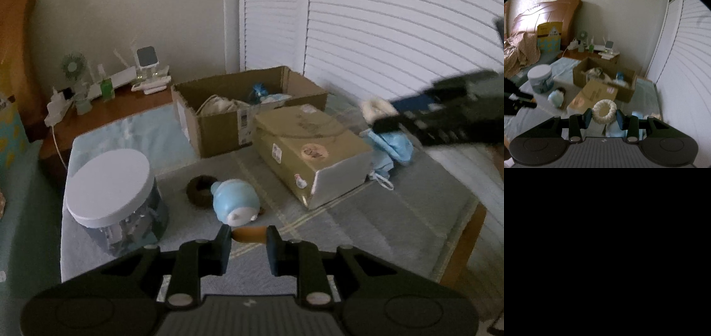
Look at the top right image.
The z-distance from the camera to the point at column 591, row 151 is 4.4cm.
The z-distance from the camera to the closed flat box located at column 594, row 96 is 24.6cm.
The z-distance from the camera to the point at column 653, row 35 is 78.4cm.
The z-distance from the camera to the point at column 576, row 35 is 96.8cm.
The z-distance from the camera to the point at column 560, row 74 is 40.1cm.
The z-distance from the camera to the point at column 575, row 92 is 33.0cm.
